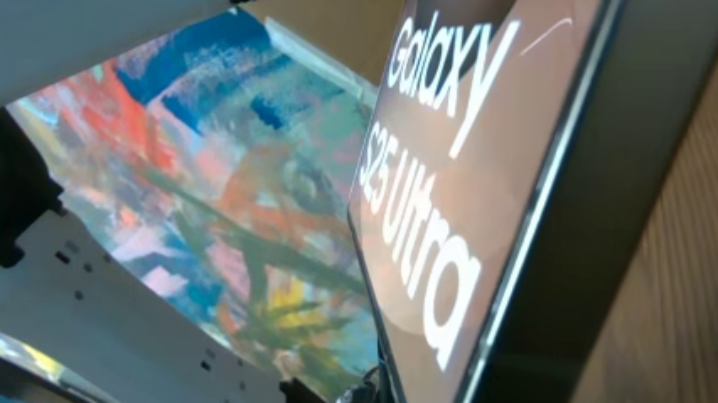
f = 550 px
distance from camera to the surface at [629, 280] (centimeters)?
36.9 centimeters
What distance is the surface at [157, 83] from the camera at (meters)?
0.933 meters
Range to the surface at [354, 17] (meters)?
0.776 meters
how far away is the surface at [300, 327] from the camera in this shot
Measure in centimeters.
129.7 centimeters
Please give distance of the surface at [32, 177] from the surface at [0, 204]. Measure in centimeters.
2.4 centimeters
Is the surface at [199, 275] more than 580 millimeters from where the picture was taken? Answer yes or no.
Yes
